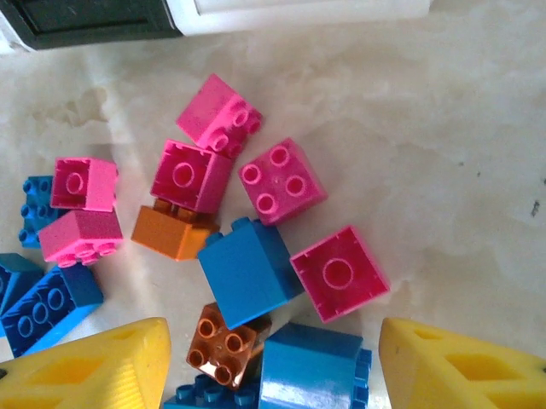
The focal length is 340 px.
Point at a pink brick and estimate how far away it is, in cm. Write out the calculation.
Pixel: (281, 183)
Edges: (251, 199), (310, 166)
Size in pixels = sqrt((310 - 251)^2 + (199 - 166)^2) = 68 px
Real size ≈ 3.2 cm
Depth = focal length * real size / size in pixels = 340 * 3.2 / 68 = 16.0 cm
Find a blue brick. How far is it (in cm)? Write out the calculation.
Pixel: (66, 294)
Edges: (30, 288), (68, 331)
Size in pixels = sqrt((68 - 30)^2 + (331 - 288)^2) = 57 px
Real size ≈ 3.6 cm
Depth = focal length * real size / size in pixels = 340 * 3.6 / 57 = 21.5 cm
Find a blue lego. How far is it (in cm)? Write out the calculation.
Pixel: (252, 279)
Edges: (231, 232), (268, 312)
Size in pixels = sqrt((268 - 231)^2 + (312 - 232)^2) = 88 px
Real size ≈ 3.8 cm
Depth = focal length * real size / size in pixels = 340 * 3.8 / 88 = 14.7 cm
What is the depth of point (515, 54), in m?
0.145
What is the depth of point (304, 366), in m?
0.134
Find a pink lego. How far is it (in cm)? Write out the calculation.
Pixel: (338, 272)
Edges: (321, 240), (358, 307)
Size in pixels = sqrt((358 - 321)^2 + (307 - 240)^2) = 77 px
Real size ≈ 3.1 cm
Depth = focal length * real size / size in pixels = 340 * 3.1 / 77 = 13.7 cm
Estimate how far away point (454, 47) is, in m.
0.154
